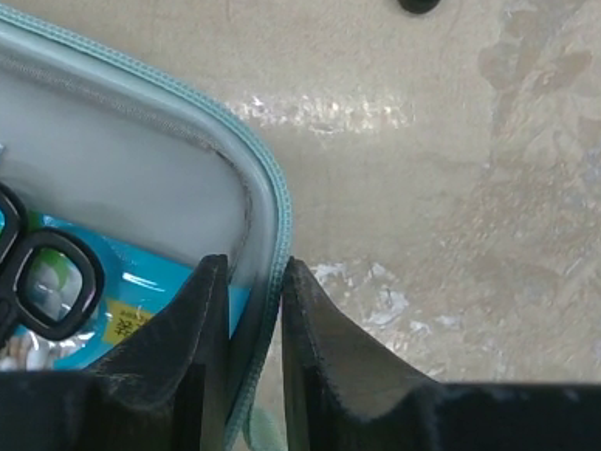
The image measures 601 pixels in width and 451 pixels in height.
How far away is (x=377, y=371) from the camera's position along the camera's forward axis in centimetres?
8.1

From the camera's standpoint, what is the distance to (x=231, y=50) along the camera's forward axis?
226mm

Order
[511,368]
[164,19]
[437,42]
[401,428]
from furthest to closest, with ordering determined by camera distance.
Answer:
[511,368], [437,42], [164,19], [401,428]

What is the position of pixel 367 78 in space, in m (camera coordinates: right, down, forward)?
(0.026, -0.057, 0.238)

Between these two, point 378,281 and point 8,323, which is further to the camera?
point 378,281

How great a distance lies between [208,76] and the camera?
22.6 cm

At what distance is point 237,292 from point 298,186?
0.094 meters

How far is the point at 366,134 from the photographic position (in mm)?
240

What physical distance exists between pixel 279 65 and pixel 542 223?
0.416 feet

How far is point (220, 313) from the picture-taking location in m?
0.109

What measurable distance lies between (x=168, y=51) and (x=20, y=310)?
0.346ft

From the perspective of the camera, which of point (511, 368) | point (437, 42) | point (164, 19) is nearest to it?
point (164, 19)

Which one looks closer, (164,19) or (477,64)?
(164,19)

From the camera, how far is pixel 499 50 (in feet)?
0.809

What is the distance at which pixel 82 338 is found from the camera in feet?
0.624

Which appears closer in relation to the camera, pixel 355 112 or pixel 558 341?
pixel 355 112

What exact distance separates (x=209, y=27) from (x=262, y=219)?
10.6cm

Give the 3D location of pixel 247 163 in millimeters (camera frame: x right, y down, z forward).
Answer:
(-14, -16, 154)

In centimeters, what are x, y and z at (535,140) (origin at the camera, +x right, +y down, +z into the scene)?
(9.6, -3.5, 25.4)

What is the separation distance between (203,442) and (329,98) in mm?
179

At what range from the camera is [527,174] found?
0.255m

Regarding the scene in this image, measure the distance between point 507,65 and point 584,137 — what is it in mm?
45

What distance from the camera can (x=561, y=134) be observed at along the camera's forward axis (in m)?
0.256
